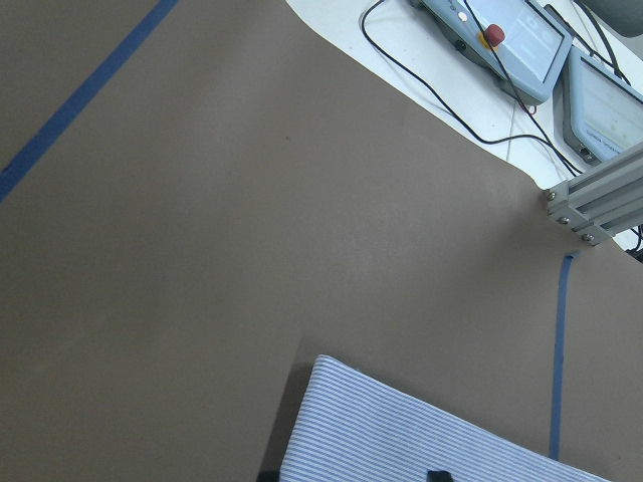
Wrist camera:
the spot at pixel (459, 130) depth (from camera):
24.1 inches
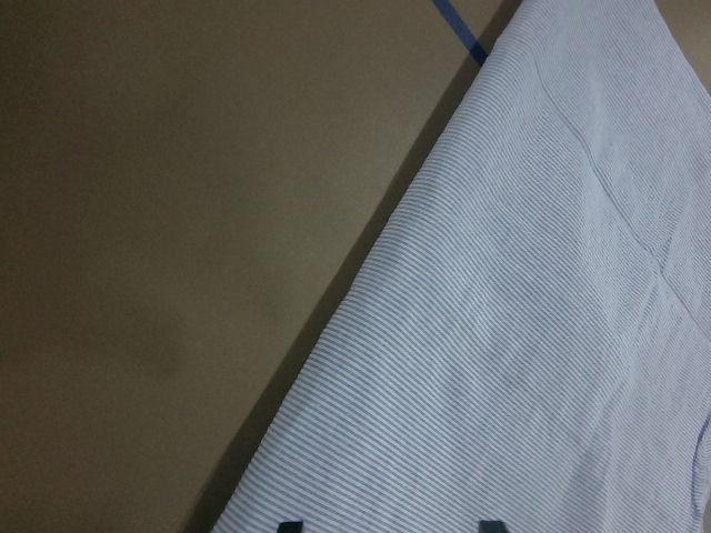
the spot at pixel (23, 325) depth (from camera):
7.1 inches
